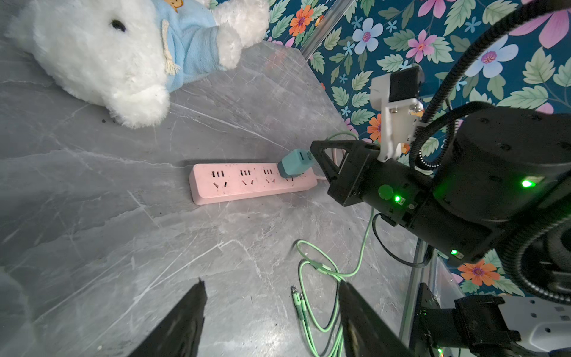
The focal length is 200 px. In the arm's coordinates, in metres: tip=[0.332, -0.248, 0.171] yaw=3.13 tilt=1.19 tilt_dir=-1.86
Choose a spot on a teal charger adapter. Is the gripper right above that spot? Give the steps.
Teal charger adapter: pixel (295, 164)
Spot straight below the gripper: (186, 316)
Gap right in the image: about 0.095 m
Gap up in the image: about 0.182 m
Image right, in the arm's axes = (cos(yaw), sin(yaw)) = (cos(3.13), sin(3.13)) = (-1.000, 0.012)
Image up, in the arm's axes = (-sin(yaw), cos(yaw)) = (-0.012, -1.000)
Move = gap right * image right + gap up * image up = 0.095 * (-1.000, 0.012) + 0.182 * (-0.012, -1.000) = (-0.097, -0.181) m
Goal = tip + move = (0.332, -0.248) + (-0.097, -0.181) = (0.235, -0.429) m
Length of the move = sqrt((-0.097)^2 + (-0.181)^2) = 0.205 m
Lined up (within 0.02 m)? 0.205 >= 0.02, so no
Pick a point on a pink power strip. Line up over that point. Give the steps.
Pink power strip: pixel (247, 182)
Spot straight below the gripper: (186, 316)
Gap right in the image: about 0.036 m
Gap up in the image: about 0.149 m
Image right, in the arm's axes = (cos(yaw), sin(yaw)) = (cos(3.13), sin(3.13)) = (-1.000, 0.012)
Image up, in the arm's axes = (-sin(yaw), cos(yaw)) = (-0.012, -1.000)
Move = gap right * image right + gap up * image up = 0.036 * (-1.000, 0.012) + 0.149 * (-0.012, -1.000) = (-0.038, -0.149) m
Goal = tip + move = (0.332, -0.248) + (-0.038, -0.149) = (0.294, -0.397) m
Length of the move = sqrt((-0.038)^2 + (-0.149)^2) = 0.154 m
Lined up before the move (within 0.02 m)? 0.154 >= 0.02, so no
